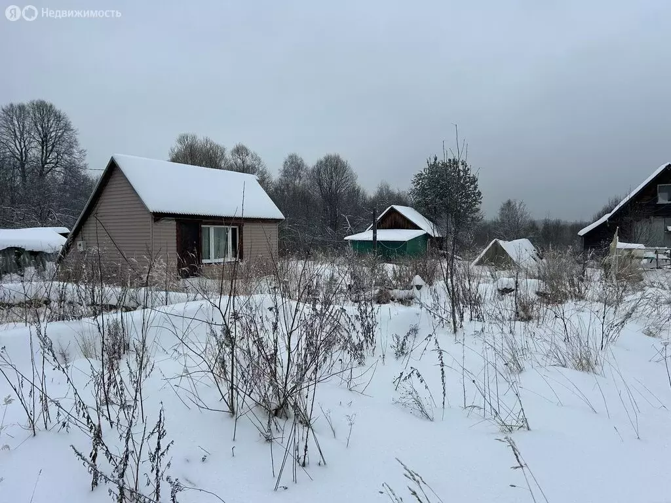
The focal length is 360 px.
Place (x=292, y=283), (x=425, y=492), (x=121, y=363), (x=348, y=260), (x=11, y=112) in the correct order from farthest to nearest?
1. (x=11, y=112)
2. (x=348, y=260)
3. (x=292, y=283)
4. (x=121, y=363)
5. (x=425, y=492)

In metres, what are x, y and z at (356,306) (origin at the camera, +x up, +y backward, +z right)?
(-0.74, -4.80, 0.28)

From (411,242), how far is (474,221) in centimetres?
554

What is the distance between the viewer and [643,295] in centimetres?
541

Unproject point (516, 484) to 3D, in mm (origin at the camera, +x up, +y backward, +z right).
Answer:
(-1109, -1694, 857)

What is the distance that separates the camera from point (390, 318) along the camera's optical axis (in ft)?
13.9

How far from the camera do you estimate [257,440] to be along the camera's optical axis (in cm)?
201

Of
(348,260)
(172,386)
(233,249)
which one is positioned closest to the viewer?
(172,386)

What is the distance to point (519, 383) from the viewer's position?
2838 millimetres

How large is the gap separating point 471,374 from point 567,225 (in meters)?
54.9

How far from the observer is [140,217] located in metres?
12.5

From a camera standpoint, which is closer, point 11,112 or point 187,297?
point 187,297

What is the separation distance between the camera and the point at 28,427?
2078mm

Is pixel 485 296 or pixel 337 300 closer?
pixel 337 300

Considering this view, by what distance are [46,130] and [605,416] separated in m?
36.7

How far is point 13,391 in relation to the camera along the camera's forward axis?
2477 mm

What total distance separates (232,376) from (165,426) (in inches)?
19.2

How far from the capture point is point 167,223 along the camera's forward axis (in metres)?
12.3

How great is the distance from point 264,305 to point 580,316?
3.98m

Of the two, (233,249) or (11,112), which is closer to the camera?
(233,249)

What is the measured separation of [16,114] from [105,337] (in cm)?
3425

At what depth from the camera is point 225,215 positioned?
13656mm

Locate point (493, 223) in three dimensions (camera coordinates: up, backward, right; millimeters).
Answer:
(3763, -48219, 21296)
